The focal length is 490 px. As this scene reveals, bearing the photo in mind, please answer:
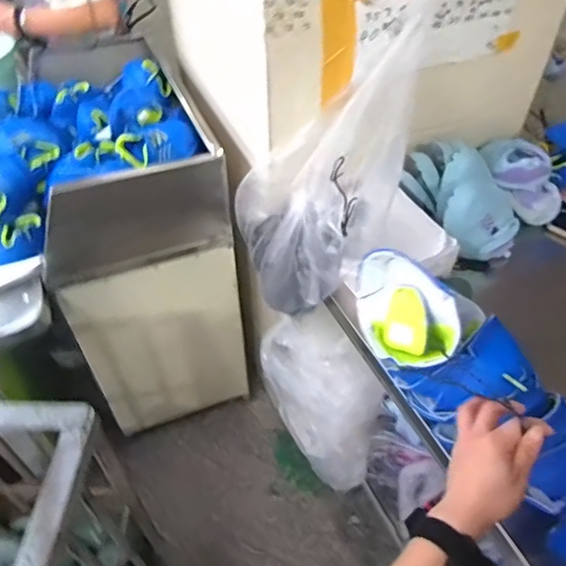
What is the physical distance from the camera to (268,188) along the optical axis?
967mm

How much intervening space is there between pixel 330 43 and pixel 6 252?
75.8 centimetres

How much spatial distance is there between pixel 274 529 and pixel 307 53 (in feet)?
3.901

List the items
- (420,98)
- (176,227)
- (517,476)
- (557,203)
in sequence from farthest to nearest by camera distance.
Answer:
(176,227) > (420,98) > (557,203) > (517,476)

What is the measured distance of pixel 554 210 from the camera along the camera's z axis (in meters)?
1.044

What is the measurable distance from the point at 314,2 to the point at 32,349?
45.14 inches

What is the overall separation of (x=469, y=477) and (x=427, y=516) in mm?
53

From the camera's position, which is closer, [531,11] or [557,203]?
[531,11]

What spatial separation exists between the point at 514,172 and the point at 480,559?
0.797m

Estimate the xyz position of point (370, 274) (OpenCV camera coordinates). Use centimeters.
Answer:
(12.5, -1.2, 70.3)

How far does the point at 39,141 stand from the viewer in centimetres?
107.3

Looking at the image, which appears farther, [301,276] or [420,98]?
[420,98]

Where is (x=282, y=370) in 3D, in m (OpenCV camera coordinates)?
(-0.001, 0.201, 1.134)

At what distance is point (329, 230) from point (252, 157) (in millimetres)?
340

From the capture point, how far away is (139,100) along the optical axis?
1.071 metres

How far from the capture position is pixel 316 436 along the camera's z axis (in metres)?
1.089

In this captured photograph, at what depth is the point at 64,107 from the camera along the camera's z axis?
1.282 m

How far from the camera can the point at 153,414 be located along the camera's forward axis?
1.438 metres

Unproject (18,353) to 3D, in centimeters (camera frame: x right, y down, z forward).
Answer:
(-71.9, 19.2, 134.0)

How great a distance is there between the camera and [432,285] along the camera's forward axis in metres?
0.622

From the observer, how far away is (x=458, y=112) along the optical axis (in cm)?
122.0

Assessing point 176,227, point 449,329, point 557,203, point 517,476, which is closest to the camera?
point 517,476

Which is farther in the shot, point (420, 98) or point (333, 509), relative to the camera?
point (333, 509)
